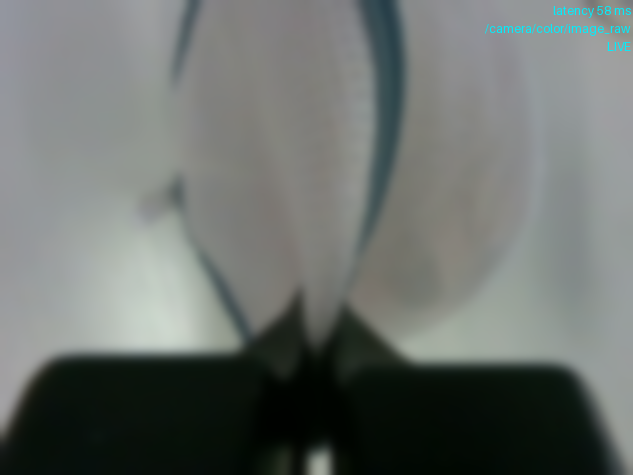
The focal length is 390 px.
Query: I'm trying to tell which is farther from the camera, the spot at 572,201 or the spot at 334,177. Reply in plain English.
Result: The farther one is the spot at 572,201.
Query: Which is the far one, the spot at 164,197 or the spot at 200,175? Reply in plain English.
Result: the spot at 164,197
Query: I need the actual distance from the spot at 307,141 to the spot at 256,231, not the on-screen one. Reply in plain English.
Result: It's about 0.061 meters.
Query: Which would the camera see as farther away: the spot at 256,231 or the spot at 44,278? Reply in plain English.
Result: The spot at 44,278.
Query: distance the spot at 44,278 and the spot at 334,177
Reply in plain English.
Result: I'd say 0.177 meters.
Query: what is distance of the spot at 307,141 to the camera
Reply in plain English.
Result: 0.096 meters, roughly.
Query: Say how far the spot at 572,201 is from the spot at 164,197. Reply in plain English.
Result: That's roughly 0.258 meters.
